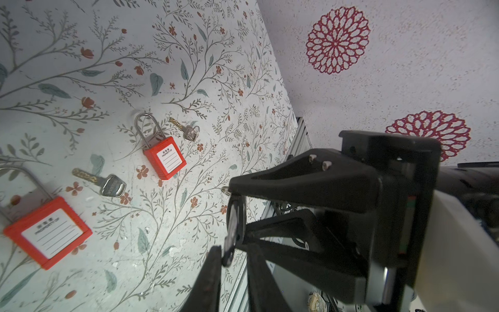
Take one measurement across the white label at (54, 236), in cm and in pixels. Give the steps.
Physical span ~ 3.0 cm
Opposite edges: (42, 219), (63, 248)
Apparent span = sqrt((63 - 42)**2 + (248 - 219)**2) = 36 px
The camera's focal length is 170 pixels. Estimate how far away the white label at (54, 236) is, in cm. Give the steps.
Distance from the camera = focal length * physical span / apparent span = 170 * 3.0 / 36 = 14.2 cm
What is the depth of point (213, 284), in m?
0.065
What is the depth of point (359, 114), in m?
0.629
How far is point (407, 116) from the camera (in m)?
0.567
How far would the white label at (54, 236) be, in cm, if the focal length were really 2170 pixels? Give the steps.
Distance from the camera = focal length * physical span / apparent span = 2170 * 3.0 / 36 = 180.8 cm
